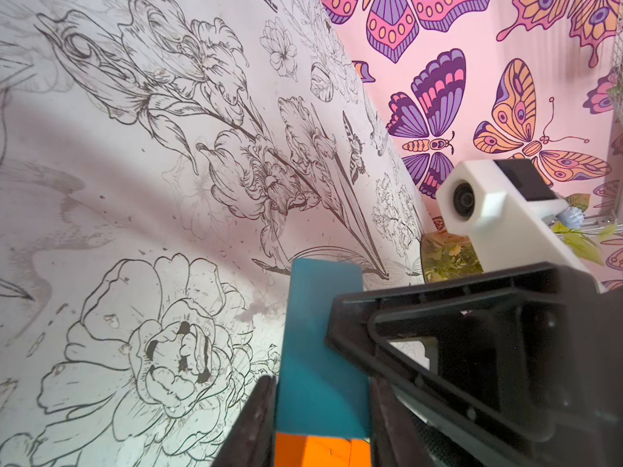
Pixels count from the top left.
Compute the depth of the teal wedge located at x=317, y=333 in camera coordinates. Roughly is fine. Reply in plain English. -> The distance from the camera to the teal wedge located at x=317, y=333 comes out to 105 millimeters.
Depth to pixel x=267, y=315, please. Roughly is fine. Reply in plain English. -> The z-distance from the camera to pixel x=267, y=315 is 225 millimeters.
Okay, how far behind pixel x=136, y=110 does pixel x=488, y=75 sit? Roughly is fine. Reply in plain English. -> Pixel x=488, y=75 sits deeper in the scene than pixel x=136, y=110, by 322 millimeters.
